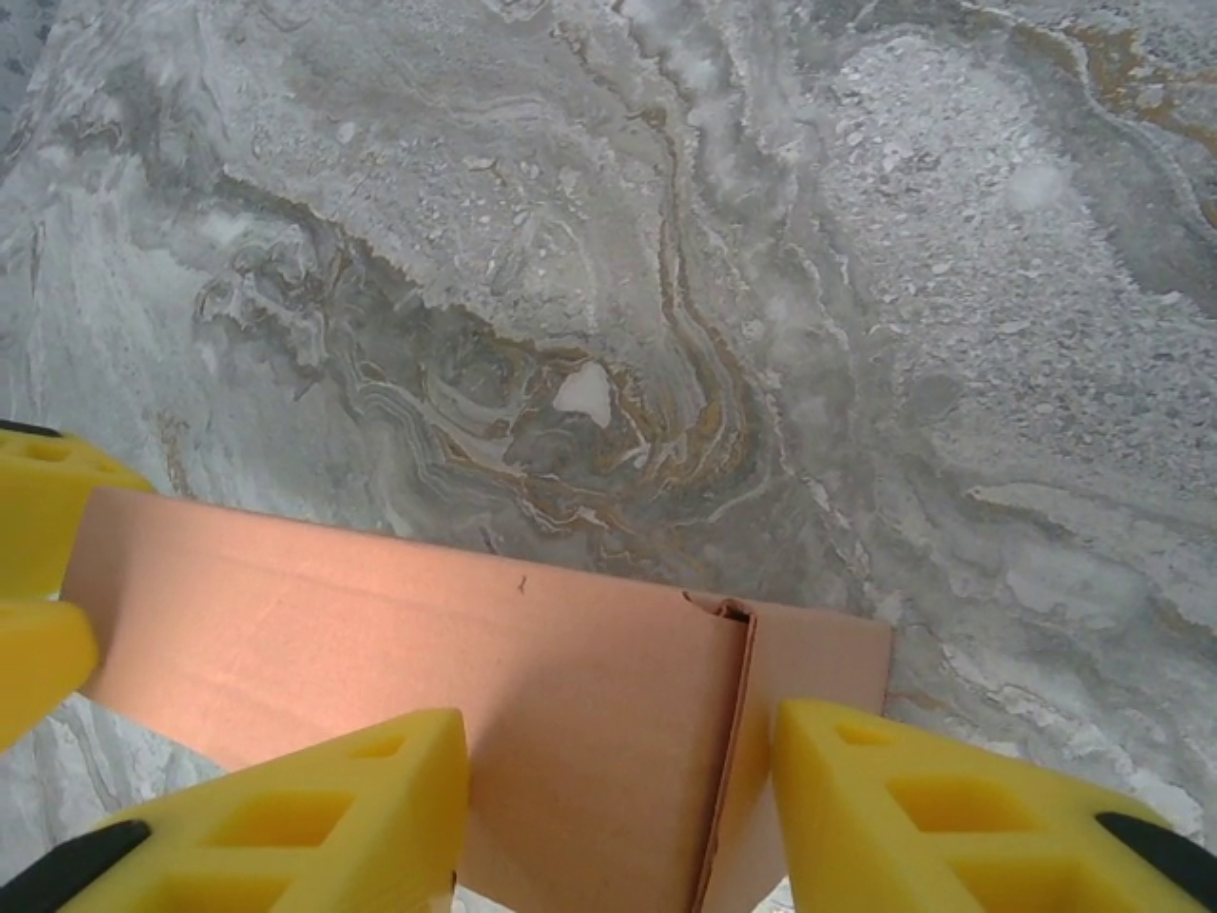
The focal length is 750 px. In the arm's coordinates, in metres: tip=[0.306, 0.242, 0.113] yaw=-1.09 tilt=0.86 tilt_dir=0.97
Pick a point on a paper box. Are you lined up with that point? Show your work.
Paper box: pixel (259, 638)
Going straight down, the gripper lands at: (619, 738)
Offset right in the image ≈ -0.065 m
Offset up in the image ≈ 0.015 m
Image right, in the arm's axes = (cos(yaw), sin(yaw)) = (cos(-1.09), sin(-1.09)) = (0.462, -0.887)
Image up, in the arm's axes = (-sin(yaw), cos(yaw)) = (0.887, 0.462)
Move = offset right × image right + offset up × image up = -0.065 × (0.462, -0.887) + 0.015 × (0.887, 0.462) = (-0.017, 0.065) m
Target = tip + move = (0.306, 0.242) + (-0.017, 0.065) = (0.289, 0.307) m
Distance to move = √((-0.017)² + 0.065²) = 0.067 m
Lined up (within 0.02 m)? 0.067 ≥ 0.02, so no
